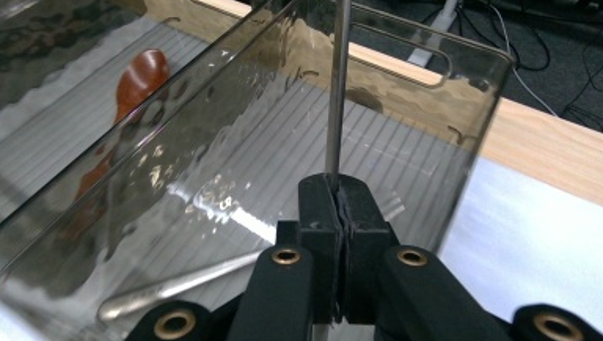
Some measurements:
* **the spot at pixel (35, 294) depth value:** 6.2 inches.
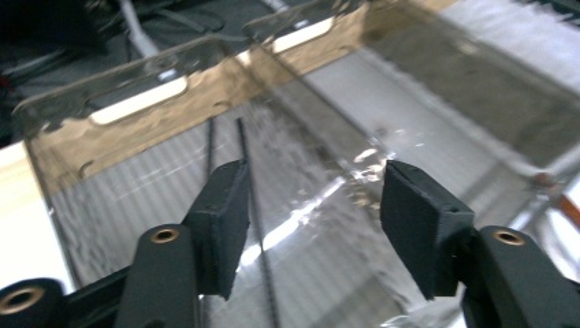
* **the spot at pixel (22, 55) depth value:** 50.2 inches.
